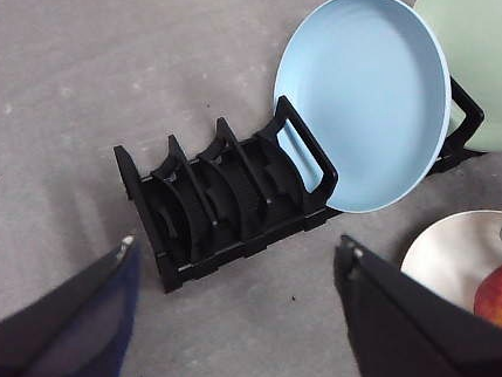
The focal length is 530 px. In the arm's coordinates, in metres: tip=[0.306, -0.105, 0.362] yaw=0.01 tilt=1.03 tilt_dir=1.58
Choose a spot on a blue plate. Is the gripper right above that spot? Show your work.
Blue plate: pixel (363, 69)
Where the gripper would land: below the picture
Gap right in the picture ≈ 0.120 m
Gap up in the picture ≈ 0.313 m
Picture right, in the arm's axes = (cos(yaw), sin(yaw)) = (cos(0.01), sin(0.01)) = (1.000, 0.010)
Picture up, in the arm's axes = (-sin(yaw), cos(yaw)) = (-0.010, 1.000)
Move = gap right · picture right + gap up · picture up = 0.120 · (1.000, 0.010) + 0.313 · (-0.010, 1.000) = (0.117, 0.314) m
New position = tip + move = (0.306, -0.105) + (0.117, 0.314) = (0.423, 0.209) m
Distance to move = √(0.117² + 0.314²) = 0.335 m
Lined up (within 0.02 m)? 0.335 ≥ 0.02, so no
